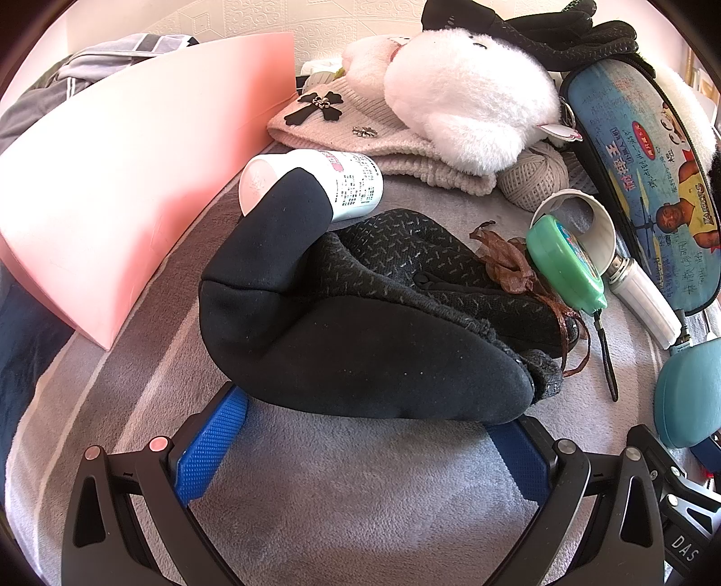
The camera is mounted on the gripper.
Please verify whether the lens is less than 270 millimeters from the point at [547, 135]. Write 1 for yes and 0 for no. 1
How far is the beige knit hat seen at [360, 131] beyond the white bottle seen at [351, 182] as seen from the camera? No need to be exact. roughly 40 millimeters
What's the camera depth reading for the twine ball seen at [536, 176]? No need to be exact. roughly 122 millimeters
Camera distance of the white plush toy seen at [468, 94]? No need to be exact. roughly 91 millimeters
